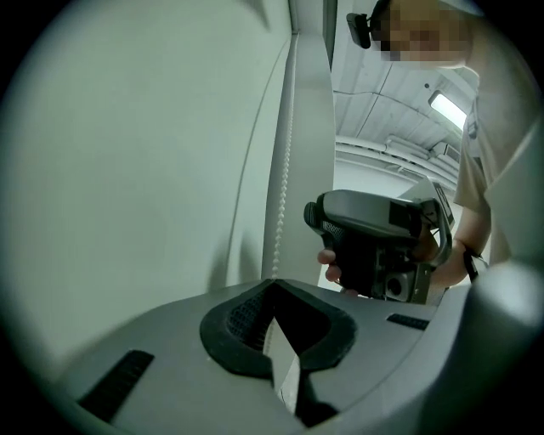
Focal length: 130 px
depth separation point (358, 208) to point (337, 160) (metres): 1.7
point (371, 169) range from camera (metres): 1.7
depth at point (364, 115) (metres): 1.2
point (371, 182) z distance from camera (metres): 1.7
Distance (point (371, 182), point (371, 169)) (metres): 0.2
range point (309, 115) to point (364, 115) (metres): 1.8
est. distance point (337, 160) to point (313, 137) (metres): 1.9
